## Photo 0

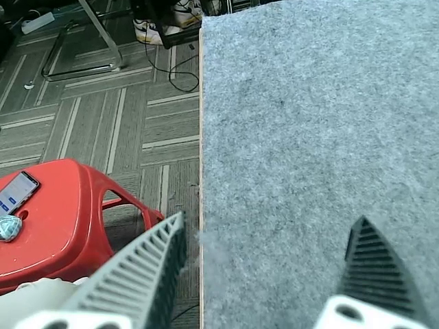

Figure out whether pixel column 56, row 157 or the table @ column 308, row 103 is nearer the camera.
That's the table @ column 308, row 103.
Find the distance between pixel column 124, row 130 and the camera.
I'd say 1461 mm.
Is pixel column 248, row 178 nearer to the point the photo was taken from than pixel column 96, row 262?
Yes.
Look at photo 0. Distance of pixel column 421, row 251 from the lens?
Its depth is about 198 mm.
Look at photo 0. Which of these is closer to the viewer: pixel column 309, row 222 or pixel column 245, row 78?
Going with pixel column 309, row 222.
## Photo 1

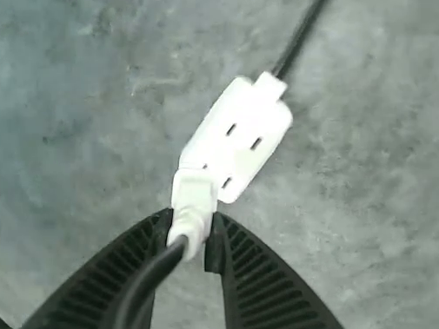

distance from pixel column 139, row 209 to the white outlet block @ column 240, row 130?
Roughly 72 mm in a straight line.
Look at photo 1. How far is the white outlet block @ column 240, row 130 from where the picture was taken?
159 mm or so.
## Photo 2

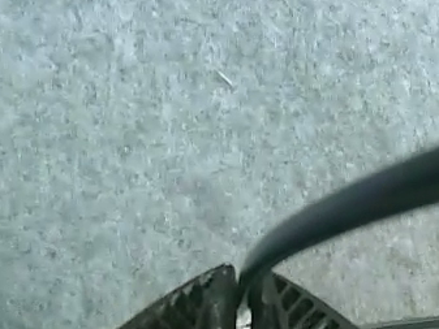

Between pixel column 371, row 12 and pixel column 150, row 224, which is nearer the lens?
Going with pixel column 150, row 224.
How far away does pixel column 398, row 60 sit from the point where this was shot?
297 mm from the camera.
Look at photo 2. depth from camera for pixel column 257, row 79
It's about 266 mm away.
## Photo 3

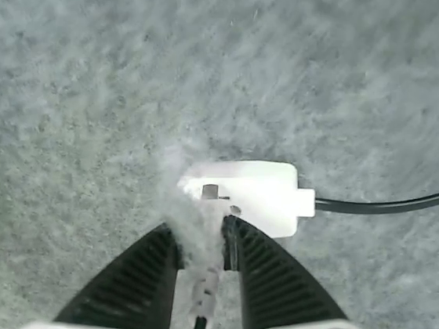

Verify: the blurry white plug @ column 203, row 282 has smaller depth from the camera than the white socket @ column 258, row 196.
Yes.
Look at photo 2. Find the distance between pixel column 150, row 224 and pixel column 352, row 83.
Estimated: 122 mm.
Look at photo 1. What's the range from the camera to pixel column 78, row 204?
About 197 mm from the camera.
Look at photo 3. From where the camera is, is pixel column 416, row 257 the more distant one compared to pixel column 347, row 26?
Yes.
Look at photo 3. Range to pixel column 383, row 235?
Roughly 168 mm.
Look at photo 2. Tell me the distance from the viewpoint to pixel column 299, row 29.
Close to 280 mm.
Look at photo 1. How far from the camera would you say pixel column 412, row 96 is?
It's 172 mm away.
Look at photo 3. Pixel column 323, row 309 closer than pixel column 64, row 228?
Yes.
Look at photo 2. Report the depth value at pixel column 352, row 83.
Around 283 mm.
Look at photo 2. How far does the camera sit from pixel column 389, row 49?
Its depth is about 297 mm.
